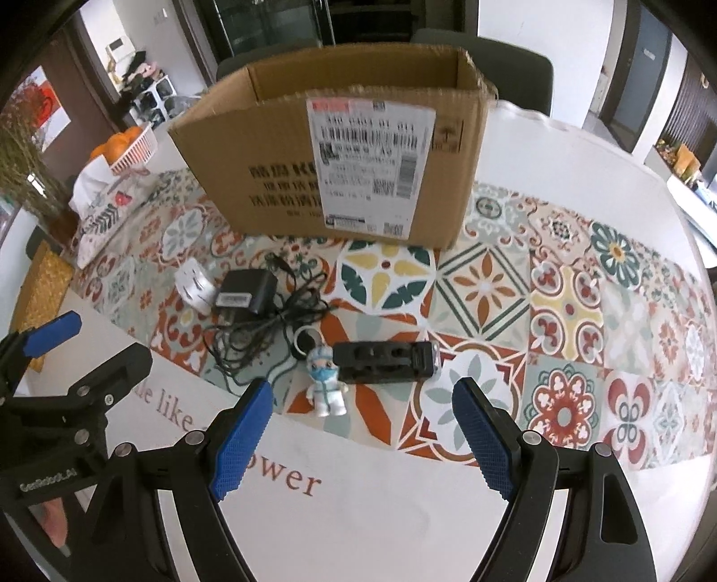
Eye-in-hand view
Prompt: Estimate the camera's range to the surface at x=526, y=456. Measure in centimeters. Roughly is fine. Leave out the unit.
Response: 6

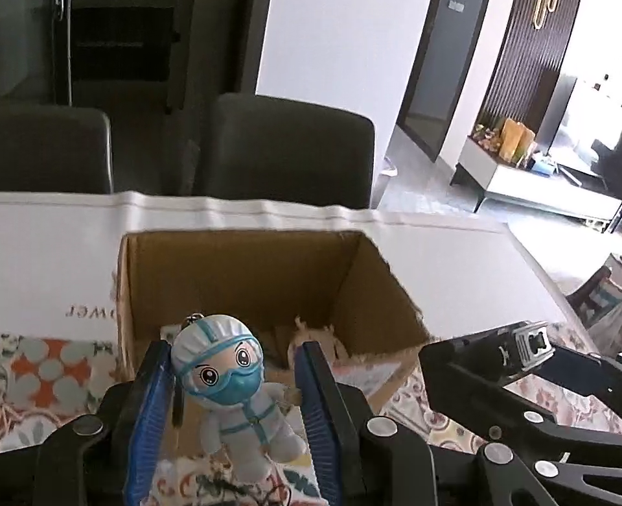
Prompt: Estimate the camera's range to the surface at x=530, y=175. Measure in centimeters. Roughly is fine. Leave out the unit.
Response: 248

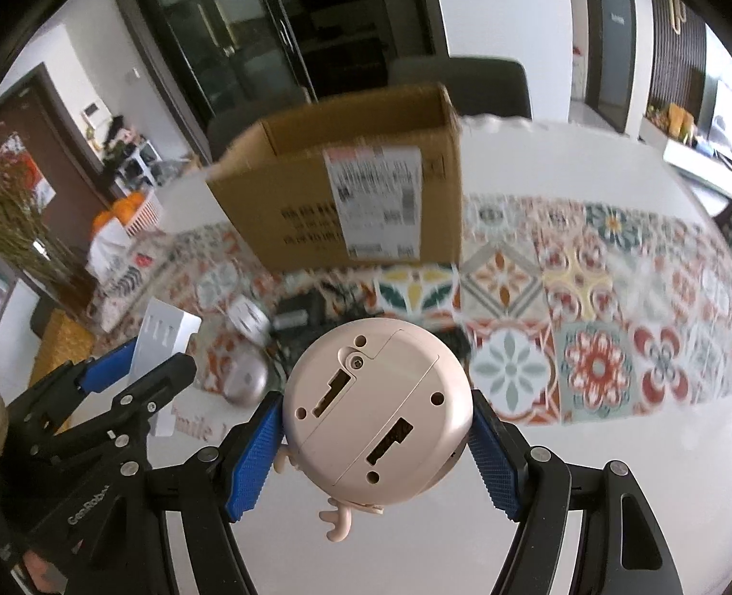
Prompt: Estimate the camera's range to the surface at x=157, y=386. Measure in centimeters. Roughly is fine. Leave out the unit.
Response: 11

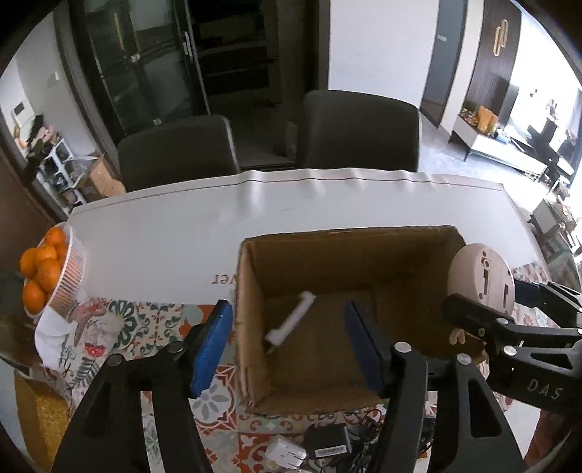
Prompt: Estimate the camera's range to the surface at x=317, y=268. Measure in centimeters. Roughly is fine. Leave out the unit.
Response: 25

